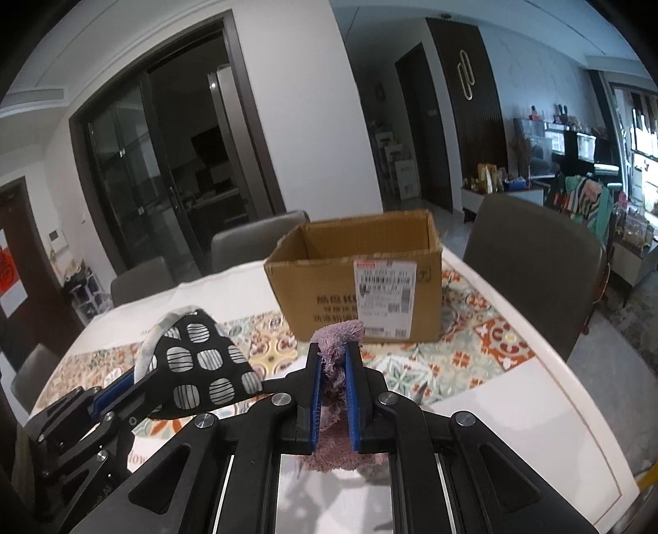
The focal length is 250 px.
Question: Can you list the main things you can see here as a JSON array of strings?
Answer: ["cardboard box", "pink fuzzy cloth", "black and white patterned fabric item", "tile-print table runner", "white table", "grey chairs", "black gripper arms", "sliding glass door", "dark wooden doors"]

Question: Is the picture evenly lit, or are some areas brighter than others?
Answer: The lighting is uneven, with bright daylight at the far right and darker areas around the doorways on the left.

Question: Need to know if the table seen at (514, 415) is further from the camera than the point seen at (198, 362). (Y/N)
Answer: Y

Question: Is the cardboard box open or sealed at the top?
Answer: Open at the top

